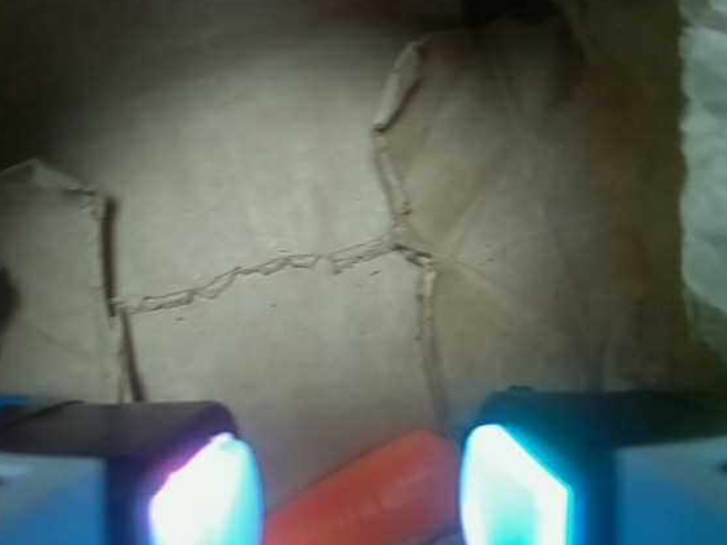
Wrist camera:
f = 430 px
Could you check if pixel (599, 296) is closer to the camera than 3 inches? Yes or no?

No

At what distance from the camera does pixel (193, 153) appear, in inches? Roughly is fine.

6 inches

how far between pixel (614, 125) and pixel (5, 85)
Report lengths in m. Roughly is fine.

0.20 meters

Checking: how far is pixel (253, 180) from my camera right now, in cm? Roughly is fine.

15 centimeters

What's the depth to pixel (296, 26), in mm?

147 millimeters

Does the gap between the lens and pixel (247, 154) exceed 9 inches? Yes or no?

No

